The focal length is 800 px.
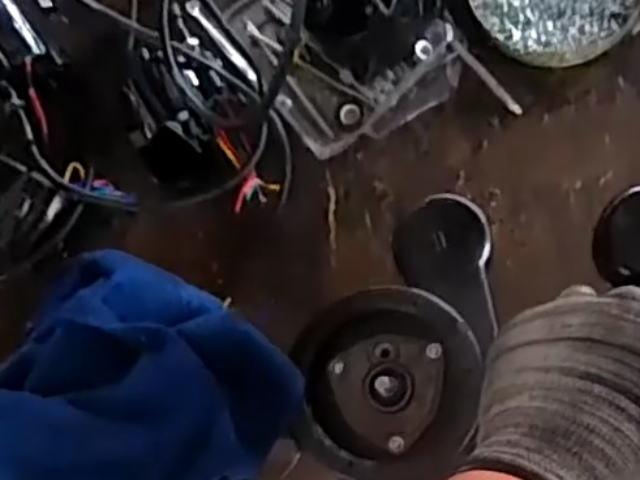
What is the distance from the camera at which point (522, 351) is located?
1.190 ft

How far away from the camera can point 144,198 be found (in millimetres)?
723

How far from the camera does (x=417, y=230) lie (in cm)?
45.7

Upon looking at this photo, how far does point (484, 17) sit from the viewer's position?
67.0cm

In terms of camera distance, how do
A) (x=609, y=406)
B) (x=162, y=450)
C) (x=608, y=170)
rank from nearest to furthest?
(x=609, y=406) → (x=162, y=450) → (x=608, y=170)

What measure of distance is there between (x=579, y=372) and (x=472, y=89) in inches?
14.44

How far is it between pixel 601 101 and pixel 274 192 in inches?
10.68

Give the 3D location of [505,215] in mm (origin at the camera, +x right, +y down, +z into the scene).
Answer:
(146, -18, 630)

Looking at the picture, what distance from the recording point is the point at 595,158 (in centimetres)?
63.3

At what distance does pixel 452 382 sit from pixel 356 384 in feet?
0.18

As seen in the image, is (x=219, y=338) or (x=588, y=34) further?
(x=588, y=34)

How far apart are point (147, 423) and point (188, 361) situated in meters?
0.04

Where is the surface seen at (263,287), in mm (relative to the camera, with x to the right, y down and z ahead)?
(-45, 41, 674)

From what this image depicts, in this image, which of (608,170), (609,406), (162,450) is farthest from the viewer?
(608,170)

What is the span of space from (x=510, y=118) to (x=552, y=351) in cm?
33.3

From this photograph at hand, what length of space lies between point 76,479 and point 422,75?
419 mm

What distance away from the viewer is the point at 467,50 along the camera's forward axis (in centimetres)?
66.4

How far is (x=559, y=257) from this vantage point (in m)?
0.63

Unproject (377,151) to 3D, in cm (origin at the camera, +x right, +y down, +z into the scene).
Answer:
(4.8, -6.9, 67.0)

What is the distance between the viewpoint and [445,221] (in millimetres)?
452

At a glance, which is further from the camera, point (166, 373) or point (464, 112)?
point (464, 112)

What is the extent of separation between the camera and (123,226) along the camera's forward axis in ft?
2.36

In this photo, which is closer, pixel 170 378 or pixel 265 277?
pixel 170 378
